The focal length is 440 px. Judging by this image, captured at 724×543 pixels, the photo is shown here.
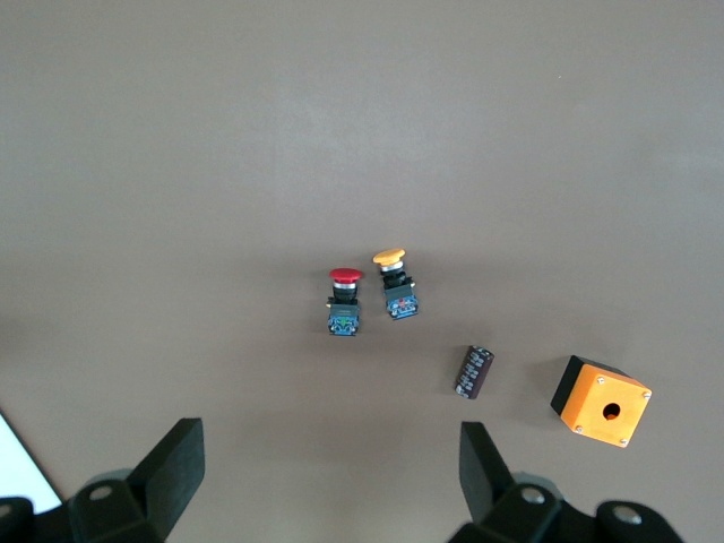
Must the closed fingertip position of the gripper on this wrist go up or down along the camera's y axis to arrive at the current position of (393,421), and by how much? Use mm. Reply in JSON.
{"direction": "down", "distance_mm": 137}

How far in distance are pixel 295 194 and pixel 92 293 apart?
289mm

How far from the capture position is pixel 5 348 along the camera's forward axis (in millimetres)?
561

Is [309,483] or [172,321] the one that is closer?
[172,321]

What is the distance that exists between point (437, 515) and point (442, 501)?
0.89 inches

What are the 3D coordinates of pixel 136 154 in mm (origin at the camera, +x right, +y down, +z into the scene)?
(-272, -142, 517)

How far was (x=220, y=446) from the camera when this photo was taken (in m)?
0.587

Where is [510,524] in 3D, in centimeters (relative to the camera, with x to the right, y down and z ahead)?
(3.2, 5.5, 9.6)

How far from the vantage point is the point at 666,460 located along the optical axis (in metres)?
0.591

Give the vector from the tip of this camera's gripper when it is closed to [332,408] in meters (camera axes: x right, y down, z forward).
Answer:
(-0.032, 0.119, 0.413)

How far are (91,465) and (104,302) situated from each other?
9.17 inches

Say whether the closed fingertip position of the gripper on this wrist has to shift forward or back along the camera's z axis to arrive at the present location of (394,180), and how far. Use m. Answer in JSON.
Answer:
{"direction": "forward", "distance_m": 0.360}

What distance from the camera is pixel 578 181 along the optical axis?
52.4cm

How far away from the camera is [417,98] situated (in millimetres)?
506

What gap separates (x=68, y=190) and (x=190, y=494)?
20.45 inches

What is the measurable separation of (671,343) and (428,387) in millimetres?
319

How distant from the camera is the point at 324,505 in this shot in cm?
60.3

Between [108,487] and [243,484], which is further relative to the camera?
[243,484]

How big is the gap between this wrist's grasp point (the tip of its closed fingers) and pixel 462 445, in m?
0.046

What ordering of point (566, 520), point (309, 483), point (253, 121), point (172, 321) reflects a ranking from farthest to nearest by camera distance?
point (309, 483) → point (172, 321) → point (253, 121) → point (566, 520)

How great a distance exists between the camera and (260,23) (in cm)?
49.2

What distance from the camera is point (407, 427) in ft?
1.909

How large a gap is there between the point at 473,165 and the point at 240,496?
536mm

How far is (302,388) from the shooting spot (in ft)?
1.875

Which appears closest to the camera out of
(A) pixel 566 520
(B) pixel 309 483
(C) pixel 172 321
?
(A) pixel 566 520

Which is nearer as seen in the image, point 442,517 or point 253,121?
point 253,121

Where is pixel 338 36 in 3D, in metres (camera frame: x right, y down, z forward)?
(-0.030, -0.269, 0.494)
